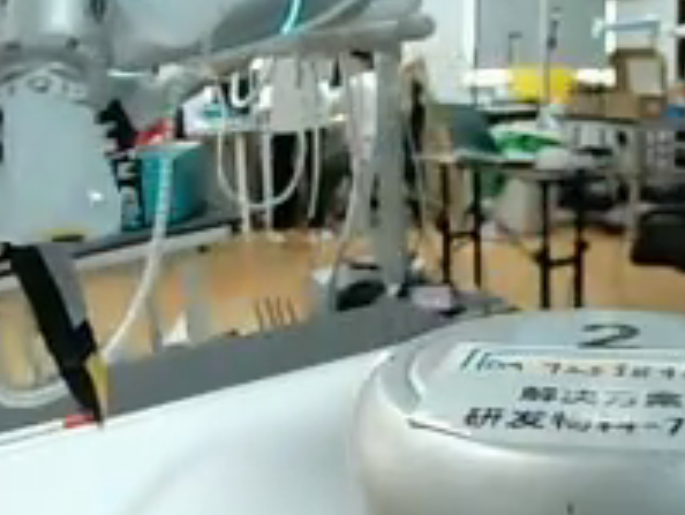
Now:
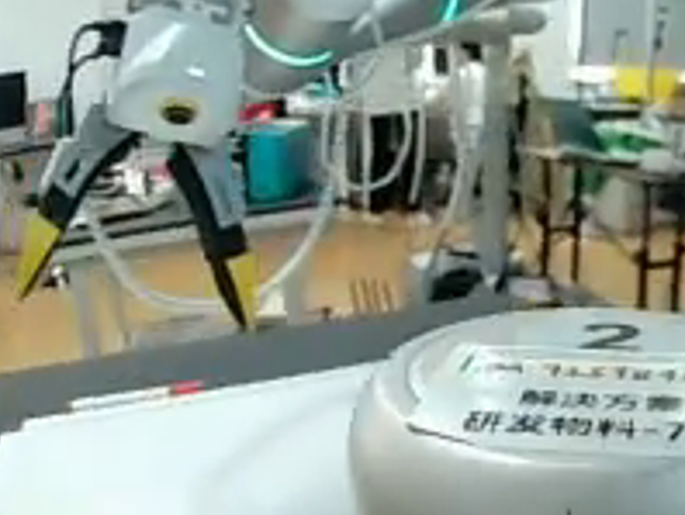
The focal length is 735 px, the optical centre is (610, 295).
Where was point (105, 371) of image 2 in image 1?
[5, 409]
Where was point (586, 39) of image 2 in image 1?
[480, 42]
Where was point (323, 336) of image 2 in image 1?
[230, 358]
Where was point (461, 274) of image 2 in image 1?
[364, 286]
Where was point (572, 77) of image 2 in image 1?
[467, 81]
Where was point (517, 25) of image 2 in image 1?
[407, 32]
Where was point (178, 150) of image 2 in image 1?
moved
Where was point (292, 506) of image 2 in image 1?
out of view
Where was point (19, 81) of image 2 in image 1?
out of view
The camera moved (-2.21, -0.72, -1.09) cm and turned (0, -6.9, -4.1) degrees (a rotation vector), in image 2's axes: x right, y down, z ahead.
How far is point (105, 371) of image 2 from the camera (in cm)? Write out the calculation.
Same point in image 1: (5, 409)
Lens distortion: too large to triangulate
Estimated depth ~ 63.1 cm
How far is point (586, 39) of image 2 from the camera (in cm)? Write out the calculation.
Same point in image 1: (480, 42)
Lens distortion: too large to triangulate
Estimated depth ~ 493.3 cm
